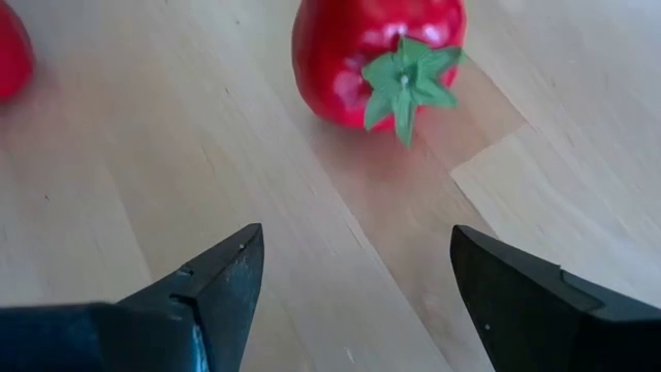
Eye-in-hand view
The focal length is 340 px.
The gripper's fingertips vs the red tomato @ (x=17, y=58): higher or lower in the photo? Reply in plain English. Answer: The gripper's fingertips are lower in the photo.
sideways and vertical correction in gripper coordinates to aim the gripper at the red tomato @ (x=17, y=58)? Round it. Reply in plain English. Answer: The alignment correction needed for the red tomato @ (x=17, y=58) in the gripper frame is 18 centimetres left and 6 centimetres up.
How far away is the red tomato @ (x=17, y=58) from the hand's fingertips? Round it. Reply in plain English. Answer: The separation between the fingertips and the red tomato @ (x=17, y=58) measures 21 centimetres.
